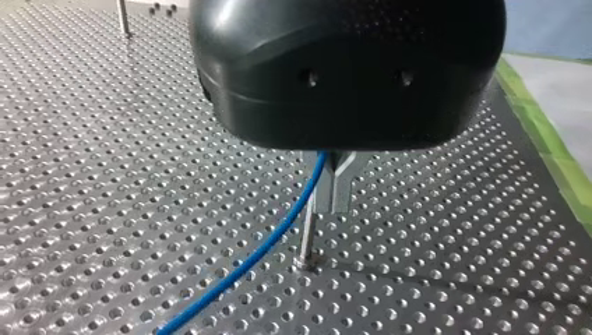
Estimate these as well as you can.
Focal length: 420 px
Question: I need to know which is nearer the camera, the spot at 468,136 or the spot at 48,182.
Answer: the spot at 48,182

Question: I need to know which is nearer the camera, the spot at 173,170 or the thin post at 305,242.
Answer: the thin post at 305,242

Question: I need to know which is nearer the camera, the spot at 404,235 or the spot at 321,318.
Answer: the spot at 321,318

